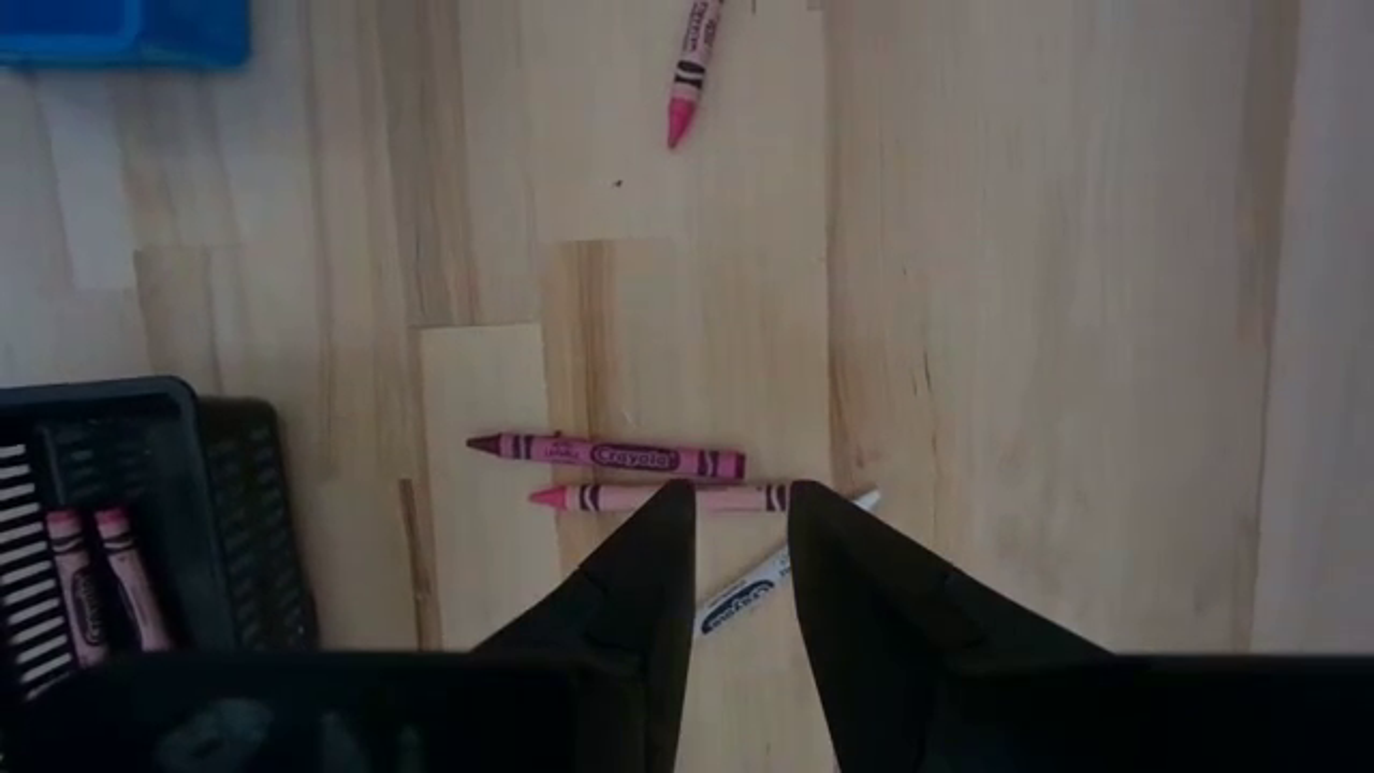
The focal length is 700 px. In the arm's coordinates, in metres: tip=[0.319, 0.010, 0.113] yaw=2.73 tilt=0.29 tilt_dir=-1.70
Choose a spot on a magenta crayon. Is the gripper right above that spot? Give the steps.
Magenta crayon: pixel (690, 462)
Where the gripper would land: (755, 426)
Gap right in the image ≈ -0.021 m
Gap up in the image ≈ -0.011 m
Image right, in the arm's axes = (cos(yaw), sin(yaw)) = (cos(2.73), sin(2.73)) = (-0.916, 0.400)
Image up, in the arm's axes = (-sin(yaw), cos(yaw)) = (-0.400, -0.916)
Move = gap right × image right + gap up × image up = -0.021 × (-0.916, 0.400) + (-0.011) × (-0.400, -0.916) = (0.024, 0.002) m
Goal = tip + move = (0.319, 0.010) + (0.024, 0.002) = (0.343, 0.012) m
Distance to move = √(0.024² + 0.002²) = 0.024 m
Lined up (within 0.02 m)? 0.024 ≥ 0.02, so no
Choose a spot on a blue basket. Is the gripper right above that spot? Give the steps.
Blue basket: pixel (207, 35)
Where the gripper would land: (755, 426)
Gap right in the image ≈ -0.155 m
Gap up in the image ≈ 0.115 m
Image right, in the arm's axes = (cos(yaw), sin(yaw)) = (cos(2.73), sin(2.73)) = (-0.916, 0.400)
Image up, in the arm's axes = (-sin(yaw), cos(yaw)) = (-0.400, -0.916)
Move = gap right × image right + gap up × image up = -0.155 × (-0.916, 0.400) + 0.115 × (-0.400, -0.916) = (0.096, -0.167) m
Goal = tip + move = (0.319, 0.010) + (0.096, -0.167) = (0.415, -0.157) m
Distance to move = √(0.096² + (-0.167)²) = 0.193 m
Lined up (within 0.02 m)? 0.193 ≥ 0.02, so no
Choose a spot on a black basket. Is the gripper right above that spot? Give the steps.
Black basket: pixel (140, 447)
Where the gripper would land: (755, 426)
Gap right in the image ≈ -0.211 m
Gap up in the image ≈ -0.008 m
Image right, in the arm's axes = (cos(yaw), sin(yaw)) = (cos(2.73), sin(2.73)) = (-0.916, 0.400)
Image up, in the arm's axes = (-sin(yaw), cos(yaw)) = (-0.400, -0.916)
Move = gap right × image right + gap up × image up = -0.211 × (-0.916, 0.400) + (-0.008) × (-0.400, -0.916) = (0.196, -0.077) m
Goal = tip + move = (0.319, 0.010) + (0.196, -0.077) = (0.515, -0.067) m
Distance to move = √(0.196² + (-0.077)²) = 0.211 m
Lined up (within 0.02 m)? 0.211 ≥ 0.02, so no
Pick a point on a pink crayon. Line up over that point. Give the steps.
Pink crayon: pixel (569, 497)
Where the gripper would land: (755, 426)
Gap right in the image ≈ -0.061 m
Gap up in the image ≈ -0.023 m
Image right, in the arm's axes = (cos(yaw), sin(yaw)) = (cos(2.73), sin(2.73)) = (-0.916, 0.400)
Image up, in the arm's axes = (-sin(yaw), cos(yaw)) = (-0.400, -0.916)
Move = gap right × image right + gap up × image up = -0.061 × (-0.916, 0.400) + (-0.023) × (-0.400, -0.916) = (0.065, -0.003) m
Goal = tip + move = (0.319, 0.010) + (0.065, -0.003) = (0.384, 0.007) m
Distance to move = √(0.065² + (-0.003)²) = 0.065 m
Lined up already (within 0.02 m)? 0.065 ≥ 0.02, so no
